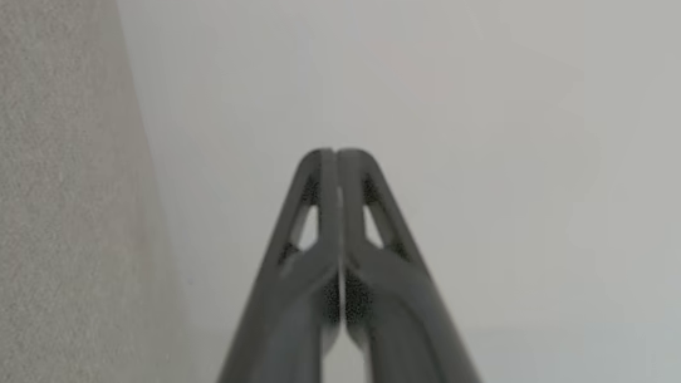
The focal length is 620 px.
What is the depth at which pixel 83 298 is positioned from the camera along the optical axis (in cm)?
33.7

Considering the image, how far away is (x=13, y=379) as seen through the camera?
0.901 ft

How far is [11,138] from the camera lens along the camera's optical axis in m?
0.26

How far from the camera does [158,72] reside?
0.64 meters

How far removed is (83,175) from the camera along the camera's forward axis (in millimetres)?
334

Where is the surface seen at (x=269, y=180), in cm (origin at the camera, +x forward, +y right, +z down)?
(72.3, -8.1, -1.6)

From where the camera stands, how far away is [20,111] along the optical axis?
267mm

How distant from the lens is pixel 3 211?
0.848ft

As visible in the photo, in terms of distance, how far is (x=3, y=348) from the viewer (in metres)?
0.27

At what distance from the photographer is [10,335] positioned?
27.1 cm
